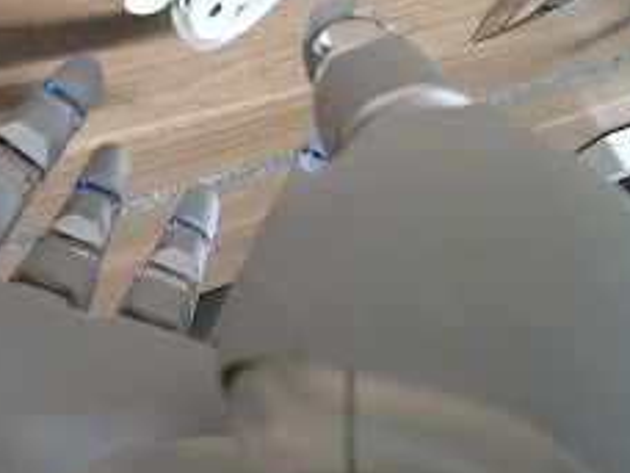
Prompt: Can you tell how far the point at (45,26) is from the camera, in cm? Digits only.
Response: 17.1

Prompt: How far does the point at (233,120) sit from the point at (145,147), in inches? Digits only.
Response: 1.8

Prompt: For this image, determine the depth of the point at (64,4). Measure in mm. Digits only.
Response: 168

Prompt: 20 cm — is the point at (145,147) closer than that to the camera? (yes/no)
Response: no

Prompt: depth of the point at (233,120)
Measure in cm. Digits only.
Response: 29.3

